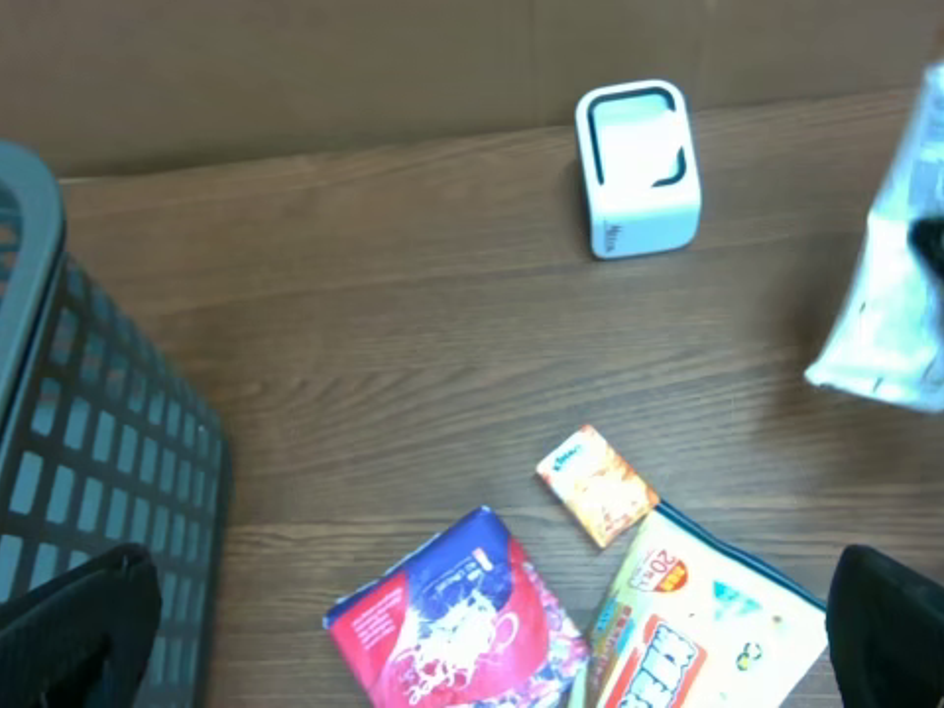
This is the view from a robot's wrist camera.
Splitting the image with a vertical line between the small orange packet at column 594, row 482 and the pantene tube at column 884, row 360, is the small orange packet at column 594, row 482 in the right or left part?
Left

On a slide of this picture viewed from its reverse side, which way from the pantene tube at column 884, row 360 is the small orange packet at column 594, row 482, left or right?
Right

